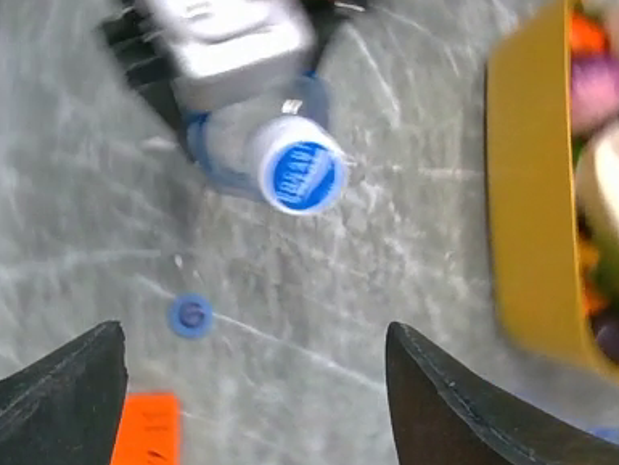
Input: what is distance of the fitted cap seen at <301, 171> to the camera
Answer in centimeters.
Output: 21.3
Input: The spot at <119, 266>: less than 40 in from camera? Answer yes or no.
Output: Yes.
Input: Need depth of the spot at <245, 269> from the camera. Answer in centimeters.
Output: 47.8
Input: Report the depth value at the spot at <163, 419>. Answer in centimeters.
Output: 42.5
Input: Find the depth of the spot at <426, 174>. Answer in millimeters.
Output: 539
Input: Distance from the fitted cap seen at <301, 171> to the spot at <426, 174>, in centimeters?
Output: 34.2
